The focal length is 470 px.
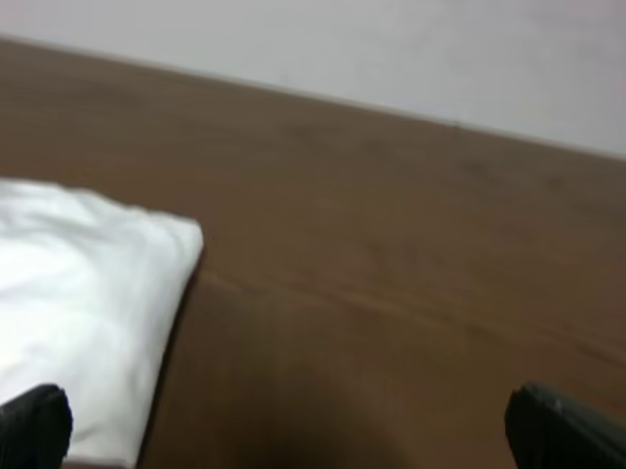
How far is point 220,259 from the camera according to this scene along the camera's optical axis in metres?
0.345

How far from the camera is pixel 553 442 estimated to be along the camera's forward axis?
0.082 metres

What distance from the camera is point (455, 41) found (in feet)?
1.786

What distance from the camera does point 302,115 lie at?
0.551 metres

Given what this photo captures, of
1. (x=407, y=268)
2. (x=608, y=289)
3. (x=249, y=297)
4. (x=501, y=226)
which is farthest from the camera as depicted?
(x=501, y=226)

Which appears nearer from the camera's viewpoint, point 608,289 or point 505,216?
point 608,289

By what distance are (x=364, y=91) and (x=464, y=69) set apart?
0.118m

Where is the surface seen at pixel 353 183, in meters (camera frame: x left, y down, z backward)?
(-0.039, -0.049, -0.459)

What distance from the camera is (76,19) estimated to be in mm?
567

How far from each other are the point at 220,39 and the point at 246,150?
0.184 meters

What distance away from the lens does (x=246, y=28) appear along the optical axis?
1.824ft

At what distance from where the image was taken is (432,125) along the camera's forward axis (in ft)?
1.933

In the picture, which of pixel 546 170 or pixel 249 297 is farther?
pixel 546 170

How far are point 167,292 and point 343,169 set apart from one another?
0.247m

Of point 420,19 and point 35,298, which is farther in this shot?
point 420,19

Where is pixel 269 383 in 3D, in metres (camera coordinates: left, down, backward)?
(0.026, 0.088, -0.274)

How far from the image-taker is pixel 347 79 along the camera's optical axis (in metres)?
0.583

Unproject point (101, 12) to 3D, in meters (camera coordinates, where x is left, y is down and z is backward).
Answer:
(0.258, -0.271, -0.558)

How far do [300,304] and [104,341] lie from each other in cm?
13.1

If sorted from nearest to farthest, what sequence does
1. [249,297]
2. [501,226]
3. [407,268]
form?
[249,297] < [407,268] < [501,226]

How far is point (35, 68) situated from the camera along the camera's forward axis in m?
0.535
